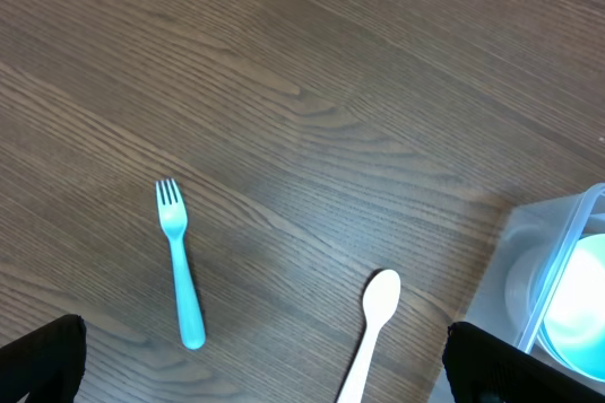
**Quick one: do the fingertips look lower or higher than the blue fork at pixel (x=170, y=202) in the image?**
In the image, the fingertips appear lower than the blue fork at pixel (x=170, y=202).

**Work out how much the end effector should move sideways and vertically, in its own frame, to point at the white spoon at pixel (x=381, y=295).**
The sideways and vertical offset from the gripper's axis to the white spoon at pixel (x=381, y=295) is 10.7 centimeters right and 15.8 centimeters down.

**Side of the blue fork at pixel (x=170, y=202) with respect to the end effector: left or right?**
It's left for the blue fork at pixel (x=170, y=202).

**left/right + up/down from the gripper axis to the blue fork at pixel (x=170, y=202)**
The in-plane displacement from the gripper axis to the blue fork at pixel (x=170, y=202) amounts to 9.2 centimeters left and 7.8 centimeters down.

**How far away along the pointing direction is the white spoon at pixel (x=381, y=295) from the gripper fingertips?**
The white spoon at pixel (x=381, y=295) is 20.3 centimeters ahead.

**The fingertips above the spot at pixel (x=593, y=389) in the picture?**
Yes.

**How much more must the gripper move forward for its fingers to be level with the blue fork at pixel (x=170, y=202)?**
23.9 centimeters along the approach axis.

